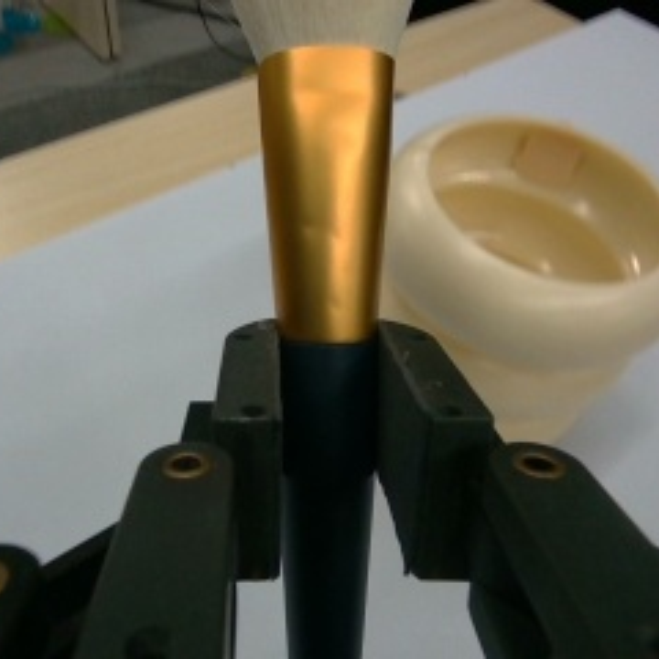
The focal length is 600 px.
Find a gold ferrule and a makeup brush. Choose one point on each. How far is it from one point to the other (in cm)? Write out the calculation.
Gold ferrule: at (322, 83), depth ≈ 8.4 cm
Makeup brush: at (322, 42), depth ≈ 8.4 cm
Gap in the image plane ≈ 0.6 cm
Depth gap = 8.4 − 8.4 = 0.0 cm
Distance = √(gap in the image plane² + depth gap²) = √(0.6² + 0.0²) = 0.6 cm
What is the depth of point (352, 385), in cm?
9.2
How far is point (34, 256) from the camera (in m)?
0.290
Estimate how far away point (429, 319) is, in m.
0.183
